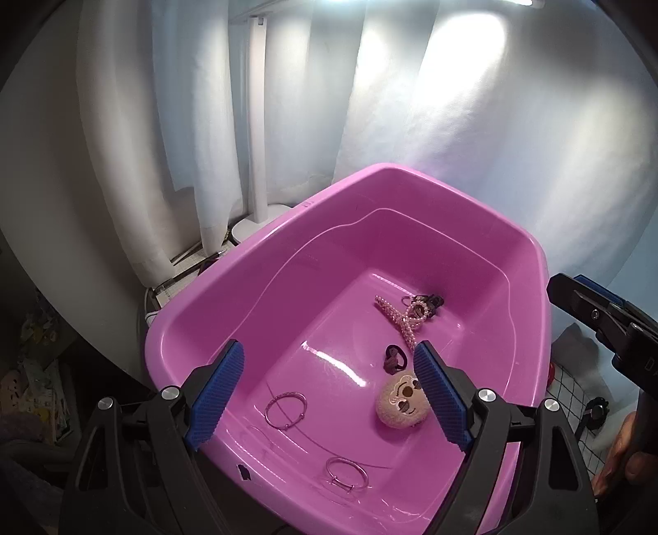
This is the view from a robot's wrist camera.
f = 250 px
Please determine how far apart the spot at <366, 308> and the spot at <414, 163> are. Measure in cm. Approximately 22.2 cm.
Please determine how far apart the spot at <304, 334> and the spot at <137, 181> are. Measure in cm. Approximately 31.9 cm.
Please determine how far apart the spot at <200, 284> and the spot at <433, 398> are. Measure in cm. Approximately 15.5 cm.
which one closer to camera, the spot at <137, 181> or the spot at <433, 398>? Should be the spot at <433, 398>.
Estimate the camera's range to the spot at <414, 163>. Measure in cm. 29.9 cm or so.
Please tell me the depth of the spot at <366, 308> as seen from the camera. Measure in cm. Looks like 37.7 cm.
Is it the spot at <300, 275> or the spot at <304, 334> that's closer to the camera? Pretty sure it's the spot at <300, 275>.
